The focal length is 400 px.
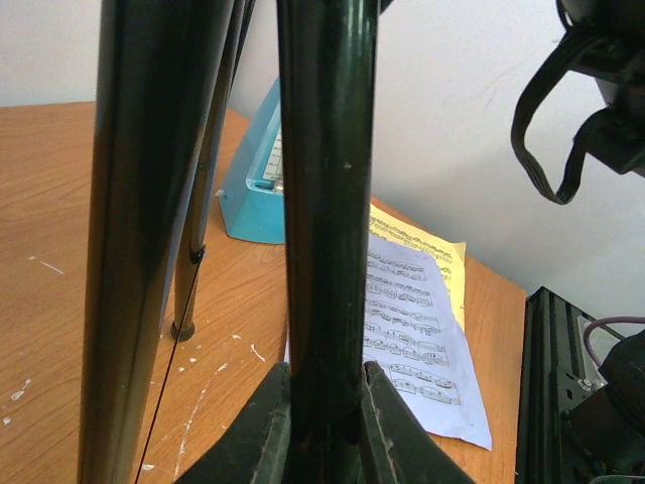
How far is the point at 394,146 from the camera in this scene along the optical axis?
0.70m

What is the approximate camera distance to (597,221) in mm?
597

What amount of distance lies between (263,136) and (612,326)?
2.075ft

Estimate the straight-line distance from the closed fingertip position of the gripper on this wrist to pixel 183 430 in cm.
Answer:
22.1

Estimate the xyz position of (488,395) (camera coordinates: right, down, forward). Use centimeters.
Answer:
(17.8, 16.0, 41.1)

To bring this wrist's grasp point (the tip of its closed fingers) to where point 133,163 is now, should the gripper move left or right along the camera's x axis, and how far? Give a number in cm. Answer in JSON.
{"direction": "left", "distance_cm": 3.2}

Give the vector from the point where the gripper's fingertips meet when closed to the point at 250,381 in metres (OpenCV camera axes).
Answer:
(-0.057, 0.078, 0.225)

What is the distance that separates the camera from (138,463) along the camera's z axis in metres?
0.24

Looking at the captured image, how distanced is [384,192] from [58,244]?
0.53m

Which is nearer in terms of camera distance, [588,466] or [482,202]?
[588,466]

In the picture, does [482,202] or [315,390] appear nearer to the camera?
[315,390]

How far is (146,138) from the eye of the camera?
0.06 metres

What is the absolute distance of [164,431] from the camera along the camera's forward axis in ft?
0.87

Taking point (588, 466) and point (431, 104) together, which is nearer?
point (588, 466)

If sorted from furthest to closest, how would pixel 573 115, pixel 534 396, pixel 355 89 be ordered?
1. pixel 573 115
2. pixel 534 396
3. pixel 355 89

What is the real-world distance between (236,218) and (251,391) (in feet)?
0.66

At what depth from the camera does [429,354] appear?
42.6 centimetres

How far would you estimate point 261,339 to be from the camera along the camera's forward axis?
1.177 ft

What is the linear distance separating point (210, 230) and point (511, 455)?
1.248 feet

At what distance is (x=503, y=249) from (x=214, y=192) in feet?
1.59

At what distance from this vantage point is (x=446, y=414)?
363 mm

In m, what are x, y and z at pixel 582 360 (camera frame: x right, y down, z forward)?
(0.358, 0.160, 0.532)

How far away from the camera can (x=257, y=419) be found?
2.54 inches

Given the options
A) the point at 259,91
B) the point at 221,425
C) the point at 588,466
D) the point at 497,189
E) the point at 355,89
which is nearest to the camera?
the point at 355,89

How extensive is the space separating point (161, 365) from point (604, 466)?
0.41 meters

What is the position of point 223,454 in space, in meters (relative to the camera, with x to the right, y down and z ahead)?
(-0.014, 0.030, 0.055)

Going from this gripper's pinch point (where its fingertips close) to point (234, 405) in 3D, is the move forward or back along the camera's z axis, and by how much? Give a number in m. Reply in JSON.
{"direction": "forward", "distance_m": 0.204}
